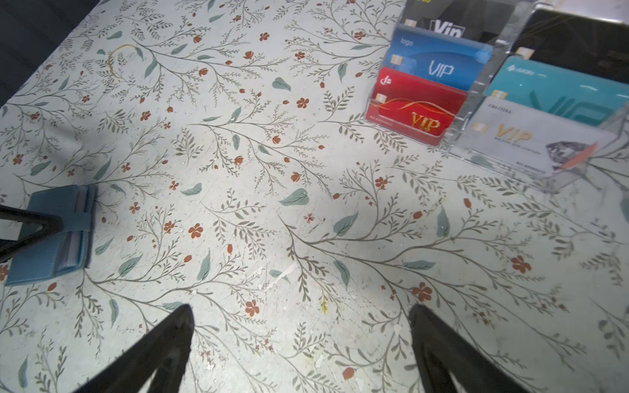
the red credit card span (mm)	85
